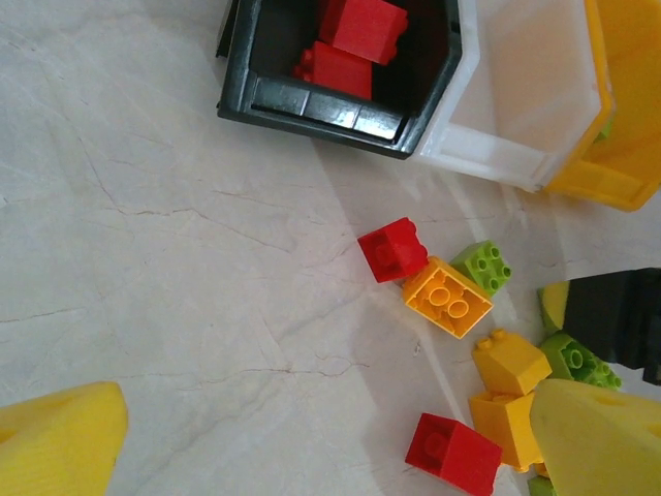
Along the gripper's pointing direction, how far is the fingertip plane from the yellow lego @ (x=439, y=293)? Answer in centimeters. Around 14.7 centimeters
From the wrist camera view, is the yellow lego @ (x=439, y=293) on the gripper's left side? No
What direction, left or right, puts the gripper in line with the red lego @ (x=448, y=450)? Right
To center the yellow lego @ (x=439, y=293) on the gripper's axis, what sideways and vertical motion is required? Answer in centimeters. 7.1 centimeters right; 6.3 centimeters down
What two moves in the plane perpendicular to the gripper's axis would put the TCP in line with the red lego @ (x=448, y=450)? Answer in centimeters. 6.8 centimeters right; 12.5 centimeters down
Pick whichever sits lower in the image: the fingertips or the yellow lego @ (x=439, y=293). The fingertips
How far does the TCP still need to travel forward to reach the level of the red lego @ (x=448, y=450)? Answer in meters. Around 0.083 meters
